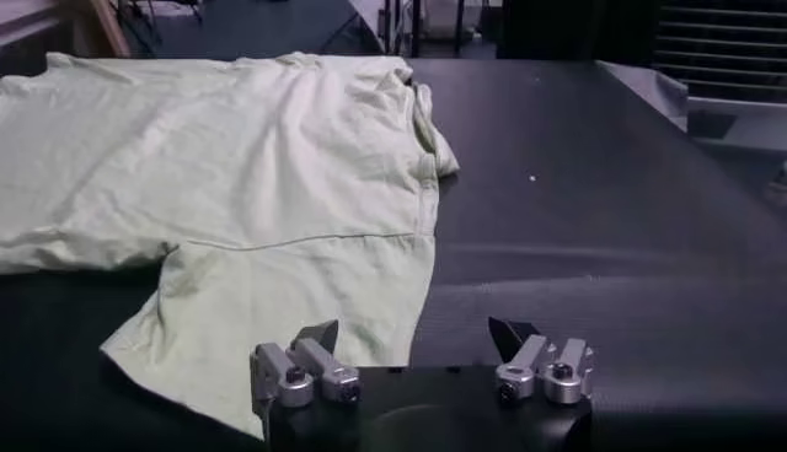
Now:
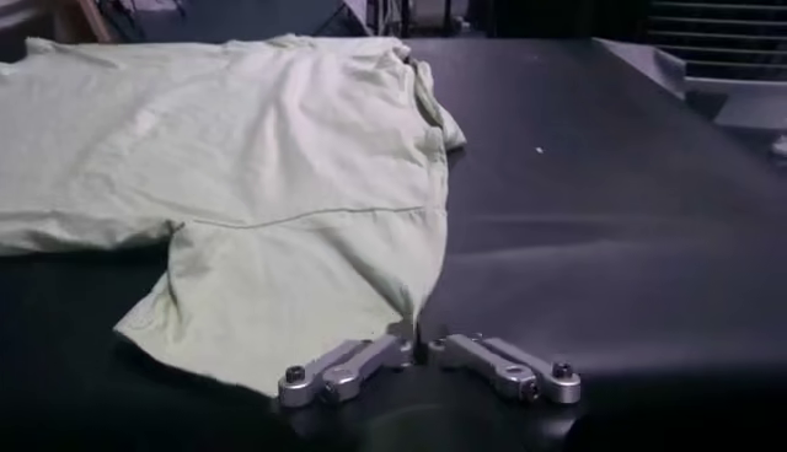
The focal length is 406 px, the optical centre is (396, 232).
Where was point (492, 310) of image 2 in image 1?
[472, 341]
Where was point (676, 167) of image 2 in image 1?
[668, 198]
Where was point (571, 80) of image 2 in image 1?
[570, 104]
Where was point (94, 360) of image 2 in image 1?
[87, 379]
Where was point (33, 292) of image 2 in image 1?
[35, 310]
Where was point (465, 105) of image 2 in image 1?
[462, 128]
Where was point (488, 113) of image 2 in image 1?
[485, 137]
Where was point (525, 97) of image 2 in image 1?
[523, 121]
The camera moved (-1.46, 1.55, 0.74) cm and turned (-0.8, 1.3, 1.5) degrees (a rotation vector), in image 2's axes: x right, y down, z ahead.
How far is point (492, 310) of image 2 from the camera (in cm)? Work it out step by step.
Same point in image 1: (472, 341)
Lens distortion: small
With the camera's turn undone = (472, 341) rotated by (0.8, -1.3, -1.5) degrees = (465, 333)
Parallax in x = 465 - 492 = -27 px
Pixels from centre = 465 - 396 = 69 px
Depth = (focal length * move right - pixels from centre * move ahead) / parallax = (406 * (-1.46) - 69 * 0.74) / (-27) = (-592.76 - 51.06) / (-27) = -643.82 / (-27) = 23.8 cm
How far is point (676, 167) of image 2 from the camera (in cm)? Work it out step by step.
Same point in image 1: (668, 198)
Lens distortion: small
With the camera's turn undone = (668, 198) rotated by (0.8, -1.3, -1.5) degrees = (654, 186)
Parallax in x = 654 - 676 = -22 px
Pixels from centre = 654 - 396 = 258 px
Depth = (focal length * move right - pixels from centre * move ahead) / parallax = (406 * (-1.46) - 258 * 0.74) / (-22) = (-592.76 - 190.92) / (-22) = -783.68 / (-22) = 35.6 cm
